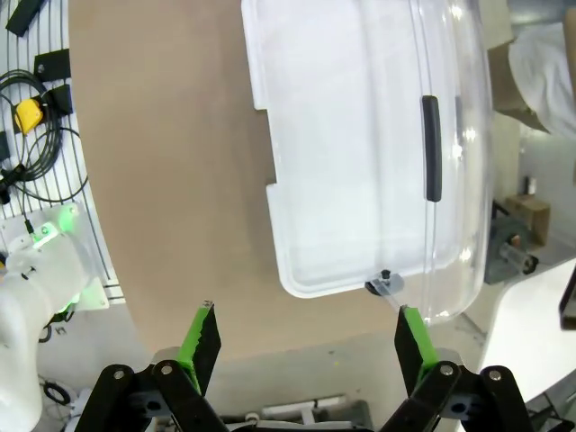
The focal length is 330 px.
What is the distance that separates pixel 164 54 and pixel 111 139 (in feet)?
0.450

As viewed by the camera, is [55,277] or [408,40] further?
[55,277]

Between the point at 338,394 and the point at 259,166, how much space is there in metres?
1.562

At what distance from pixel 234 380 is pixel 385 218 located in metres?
1.346

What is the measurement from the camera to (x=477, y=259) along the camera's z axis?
1.116ft

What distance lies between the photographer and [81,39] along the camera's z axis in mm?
340

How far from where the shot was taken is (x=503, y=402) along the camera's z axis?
0.070 meters

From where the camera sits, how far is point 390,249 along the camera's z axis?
497 millimetres

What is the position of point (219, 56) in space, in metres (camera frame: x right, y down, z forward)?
(-0.092, -0.221, 0.384)

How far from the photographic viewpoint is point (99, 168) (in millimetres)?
407

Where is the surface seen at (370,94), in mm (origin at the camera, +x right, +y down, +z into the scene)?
(113, -180, 419)

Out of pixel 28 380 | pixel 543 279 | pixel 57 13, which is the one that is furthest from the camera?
pixel 543 279

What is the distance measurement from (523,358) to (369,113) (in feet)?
2.922

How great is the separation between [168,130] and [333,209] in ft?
0.838

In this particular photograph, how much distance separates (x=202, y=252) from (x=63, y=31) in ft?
1.689

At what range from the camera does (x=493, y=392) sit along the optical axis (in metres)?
0.075

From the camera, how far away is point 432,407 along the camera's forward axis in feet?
0.239

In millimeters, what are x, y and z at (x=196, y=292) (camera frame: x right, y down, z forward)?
(-145, 108, 491)

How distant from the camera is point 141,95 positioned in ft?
1.264

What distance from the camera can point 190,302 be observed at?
496mm

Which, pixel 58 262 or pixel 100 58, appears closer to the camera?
pixel 100 58

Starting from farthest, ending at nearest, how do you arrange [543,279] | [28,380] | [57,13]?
1. [543,279]
2. [57,13]
3. [28,380]
